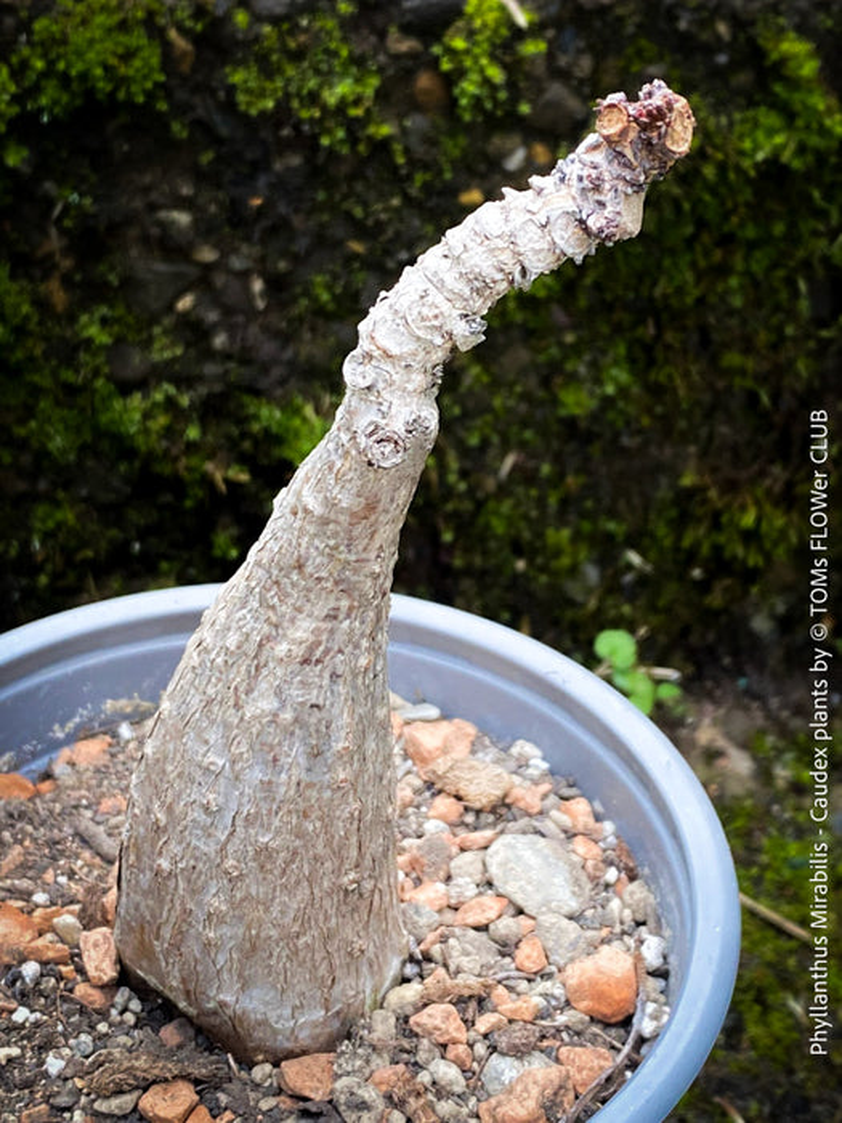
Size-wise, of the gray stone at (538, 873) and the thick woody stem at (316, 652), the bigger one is the thick woody stem.
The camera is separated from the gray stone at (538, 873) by 33 cm.
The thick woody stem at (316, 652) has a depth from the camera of 27 cm.
